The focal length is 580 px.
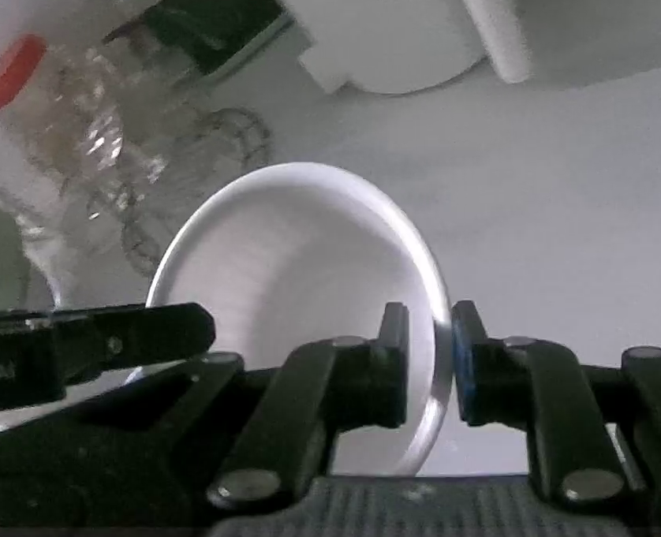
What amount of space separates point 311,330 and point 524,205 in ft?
0.629

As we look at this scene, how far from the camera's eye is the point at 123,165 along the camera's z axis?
369 millimetres

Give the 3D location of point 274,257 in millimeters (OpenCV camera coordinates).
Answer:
(-18, -3, 185)

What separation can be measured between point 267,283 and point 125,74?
13.21 inches

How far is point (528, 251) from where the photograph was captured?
0.316m

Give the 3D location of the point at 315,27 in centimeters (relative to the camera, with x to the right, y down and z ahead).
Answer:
(-1.3, -16.2, 37.2)

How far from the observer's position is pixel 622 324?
271 millimetres

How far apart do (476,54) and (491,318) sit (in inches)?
7.47

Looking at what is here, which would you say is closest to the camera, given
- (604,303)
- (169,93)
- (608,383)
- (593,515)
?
(593,515)

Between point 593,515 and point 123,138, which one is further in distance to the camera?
point 123,138

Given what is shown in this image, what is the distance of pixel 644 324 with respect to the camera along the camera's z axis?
0.264 m

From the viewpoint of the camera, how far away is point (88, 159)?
374 mm

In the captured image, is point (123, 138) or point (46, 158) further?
point (46, 158)

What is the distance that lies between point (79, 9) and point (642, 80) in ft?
1.727

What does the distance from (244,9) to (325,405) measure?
1.651ft

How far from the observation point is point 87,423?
7.4cm

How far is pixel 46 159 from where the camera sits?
49.9cm

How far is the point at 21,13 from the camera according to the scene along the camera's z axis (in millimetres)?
501

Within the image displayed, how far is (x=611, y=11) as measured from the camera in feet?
1.131

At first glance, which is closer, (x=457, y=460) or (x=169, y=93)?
(x=457, y=460)

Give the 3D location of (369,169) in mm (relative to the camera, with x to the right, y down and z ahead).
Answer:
(27, -69, 403)

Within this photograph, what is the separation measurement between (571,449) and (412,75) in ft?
1.192

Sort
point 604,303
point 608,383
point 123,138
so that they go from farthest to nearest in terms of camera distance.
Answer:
1. point 123,138
2. point 604,303
3. point 608,383
